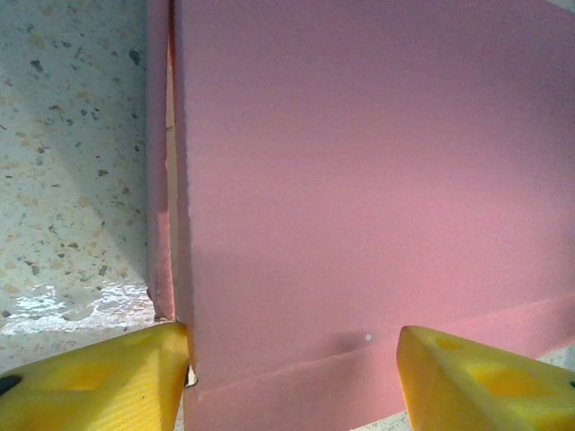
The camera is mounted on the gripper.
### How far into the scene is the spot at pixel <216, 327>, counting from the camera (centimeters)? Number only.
8.5

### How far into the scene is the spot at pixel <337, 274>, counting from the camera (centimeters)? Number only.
9.9

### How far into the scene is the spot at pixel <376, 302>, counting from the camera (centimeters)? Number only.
10.6

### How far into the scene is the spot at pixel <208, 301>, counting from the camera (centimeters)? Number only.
8.4

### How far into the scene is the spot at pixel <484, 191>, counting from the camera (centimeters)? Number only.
13.0

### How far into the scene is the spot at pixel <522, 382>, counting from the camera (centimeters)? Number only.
6.6

